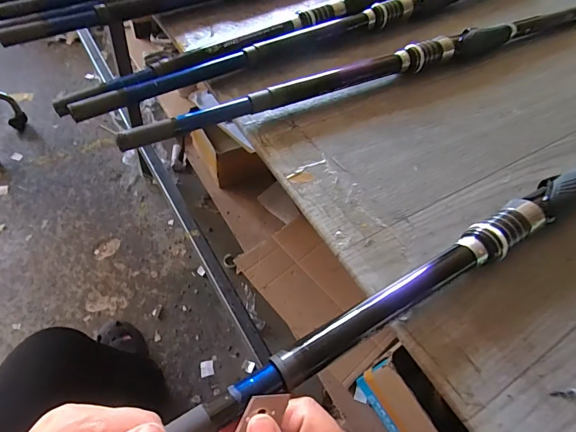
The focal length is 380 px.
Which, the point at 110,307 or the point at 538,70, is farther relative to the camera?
the point at 110,307

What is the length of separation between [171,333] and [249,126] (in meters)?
0.816

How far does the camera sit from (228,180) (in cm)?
110.4

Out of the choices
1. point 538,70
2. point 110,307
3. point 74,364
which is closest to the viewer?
point 538,70

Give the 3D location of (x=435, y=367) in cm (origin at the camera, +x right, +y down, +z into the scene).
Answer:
(8.9, 9.2, 23.9)

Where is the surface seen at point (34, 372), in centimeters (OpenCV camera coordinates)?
(-36.6, 22.5, 51.8)

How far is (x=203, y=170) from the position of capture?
1.160 meters

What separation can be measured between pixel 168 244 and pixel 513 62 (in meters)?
0.967

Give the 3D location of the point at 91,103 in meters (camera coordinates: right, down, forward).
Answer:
(-0.167, -0.095, 0.305)

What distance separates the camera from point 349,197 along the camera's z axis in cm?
30.8

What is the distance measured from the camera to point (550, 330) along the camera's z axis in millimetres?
265

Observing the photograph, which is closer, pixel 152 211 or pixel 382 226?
pixel 382 226

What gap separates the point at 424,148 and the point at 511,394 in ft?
0.683

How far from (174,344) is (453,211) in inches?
34.13

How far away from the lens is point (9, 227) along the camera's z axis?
109.8cm

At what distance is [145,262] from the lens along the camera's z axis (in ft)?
3.626

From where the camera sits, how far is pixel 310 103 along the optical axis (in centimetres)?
37.0

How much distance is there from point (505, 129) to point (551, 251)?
0.144m

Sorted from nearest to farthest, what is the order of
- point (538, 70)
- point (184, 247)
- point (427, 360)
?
1. point (427, 360)
2. point (538, 70)
3. point (184, 247)

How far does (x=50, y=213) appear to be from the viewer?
115.1 centimetres

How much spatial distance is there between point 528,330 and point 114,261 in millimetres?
1074

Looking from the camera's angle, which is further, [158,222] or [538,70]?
[158,222]

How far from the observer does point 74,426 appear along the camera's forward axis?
16.4 centimetres
